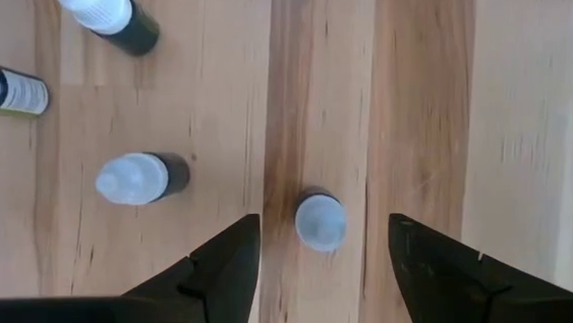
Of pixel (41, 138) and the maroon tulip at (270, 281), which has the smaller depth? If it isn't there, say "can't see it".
can't see it
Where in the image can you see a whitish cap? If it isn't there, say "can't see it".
(321, 222)
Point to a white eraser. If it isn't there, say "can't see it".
can't see it
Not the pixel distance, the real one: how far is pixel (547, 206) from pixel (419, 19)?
10.0 centimetres
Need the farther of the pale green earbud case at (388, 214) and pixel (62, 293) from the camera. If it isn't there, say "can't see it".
can't see it
